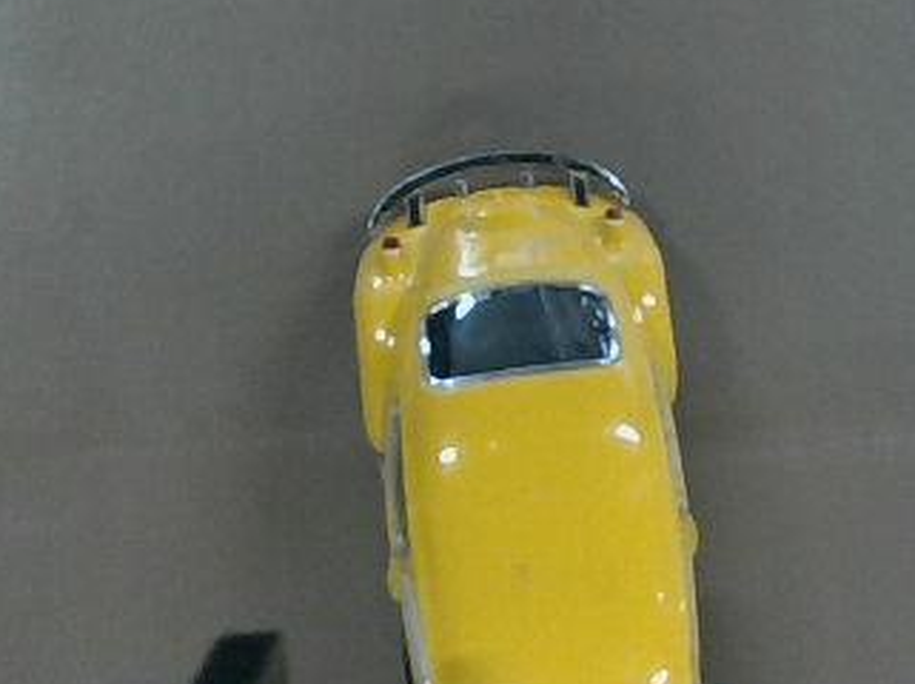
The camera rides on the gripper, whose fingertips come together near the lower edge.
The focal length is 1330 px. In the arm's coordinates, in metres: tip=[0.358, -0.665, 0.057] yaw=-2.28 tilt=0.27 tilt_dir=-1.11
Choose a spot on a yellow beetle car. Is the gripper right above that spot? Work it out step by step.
Yellow beetle car: pixel (511, 289)
Going straight down, the gripper lands at: (658, 630)
Error right in the picture ≈ -0.018 m
Error up in the picture ≈ 0.046 m
Picture right, in the arm's axes = (cos(yaw), sin(yaw)) = (cos(-2.28), sin(-2.28)) = (-0.651, -0.759)
Picture up, in the arm's axes = (-sin(yaw), cos(yaw)) = (0.759, -0.651)
Move = error right × picture right + error up × picture up = -0.018 × (-0.651, -0.759) + 0.046 × (0.759, -0.651) = (0.047, -0.016) m
New position = tip + move = (0.358, -0.665) + (0.047, -0.016) = (0.405, -0.681) m
Length of the move = √(0.047² + (-0.016)²) = 0.050 m
Lined up (within 0.02 m)? 0.050 ≥ 0.02, so no
